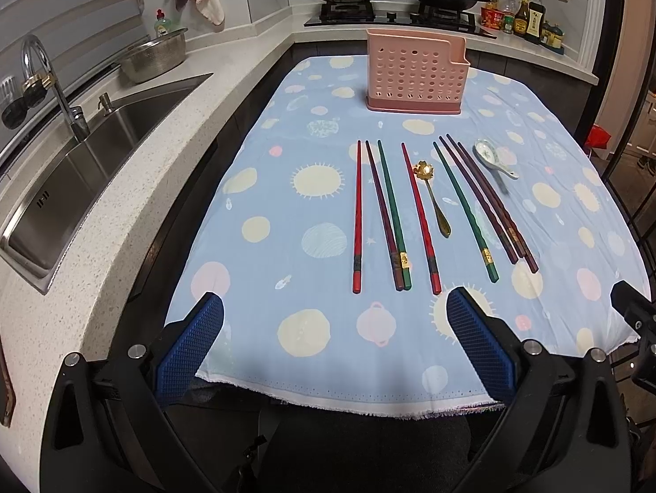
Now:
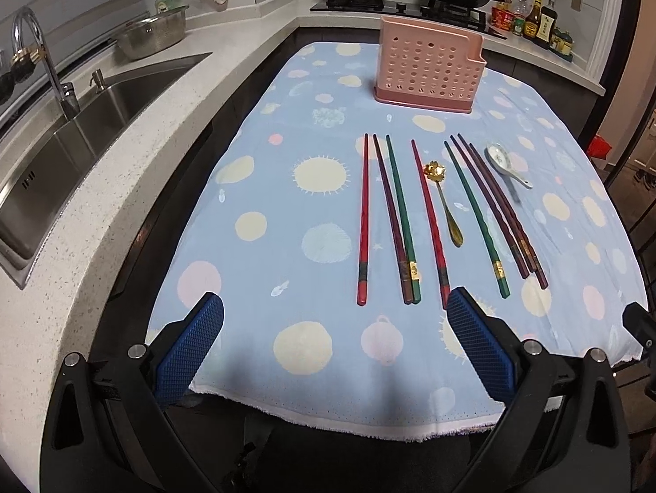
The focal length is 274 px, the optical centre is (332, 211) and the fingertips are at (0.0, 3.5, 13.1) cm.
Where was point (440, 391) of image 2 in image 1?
[432, 369]
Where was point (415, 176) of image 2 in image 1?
[405, 176]
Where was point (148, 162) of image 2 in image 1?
[160, 177]
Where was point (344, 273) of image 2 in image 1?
[340, 265]
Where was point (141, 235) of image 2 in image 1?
[157, 241]
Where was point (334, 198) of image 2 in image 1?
[330, 201]
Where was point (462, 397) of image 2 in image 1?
[455, 376]
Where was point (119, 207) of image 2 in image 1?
[136, 217]
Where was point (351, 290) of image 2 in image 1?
[347, 280]
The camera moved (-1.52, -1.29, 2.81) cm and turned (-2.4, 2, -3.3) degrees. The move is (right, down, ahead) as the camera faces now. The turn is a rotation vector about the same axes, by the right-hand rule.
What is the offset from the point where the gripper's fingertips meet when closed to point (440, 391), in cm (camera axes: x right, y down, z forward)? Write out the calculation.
In image 1: (432, 369)
Lens distortion: too large to triangulate
Depth by eye ≈ 16.8 cm
Right of the camera ≈ 8.4 cm
Down from the camera ≈ 14.1 cm
Offset = (right, down, depth) − fingertips = (8.4, 14.1, 16.8) − (0.0, 3.5, 13.1) = (8.4, 10.6, 3.7) cm
Between the fingers? no
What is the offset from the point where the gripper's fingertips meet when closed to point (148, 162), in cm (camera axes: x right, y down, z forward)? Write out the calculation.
In image 1: (160, 177)
Lens distortion: too large to triangulate
Depth by eye ≈ 24.8 cm
Right of the camera ≈ -20.3 cm
Down from the camera ≈ -5.3 cm
Offset = (right, down, depth) − fingertips = (-20.3, -5.3, 24.8) − (0.0, 3.5, 13.1) = (-20.3, -8.8, 11.7) cm
Between the fingers? no
